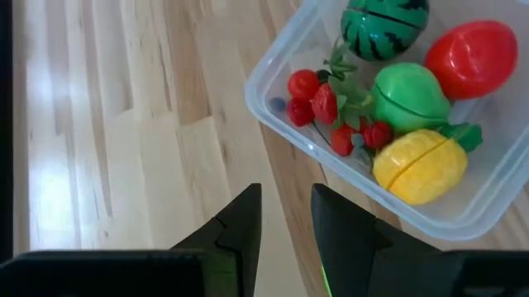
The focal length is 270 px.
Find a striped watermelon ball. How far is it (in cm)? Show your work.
Location: (384, 25)
Edges: (341, 30), (423, 30)
Apparent size = 423 - 341 = 82 px
Real size ≈ 5.8 cm
Depth = focal length × real size / apparent size = 270 × 5.8 / 82 = 19.1 cm
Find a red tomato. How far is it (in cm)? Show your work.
Location: (473, 56)
Edges: (454, 27), (496, 88)
Apparent size = √((496 - 454)² + (88 - 27)²) = 74 px
Real size ≈ 5.0 cm
Depth = focal length × real size / apparent size = 270 × 5.0 / 74 = 18.2 cm
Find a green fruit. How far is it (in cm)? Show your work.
Location: (409, 98)
Edges: (404, 63), (415, 130)
Apparent size = √((415 - 404)² + (130 - 63)²) = 68 px
Real size ≈ 4.8 cm
Depth = focal length × real size / apparent size = 270 × 4.8 / 68 = 19.1 cm
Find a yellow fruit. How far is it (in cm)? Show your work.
Location: (421, 166)
Edges: (386, 189), (457, 142)
Apparent size = √((457 - 386)² + (189 - 142)²) = 85 px
Real size ≈ 5.5 cm
Depth = focal length × real size / apparent size = 270 × 5.5 / 85 = 17.5 cm
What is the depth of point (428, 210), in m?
0.205
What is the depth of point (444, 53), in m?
0.184
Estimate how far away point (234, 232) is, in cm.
6.6
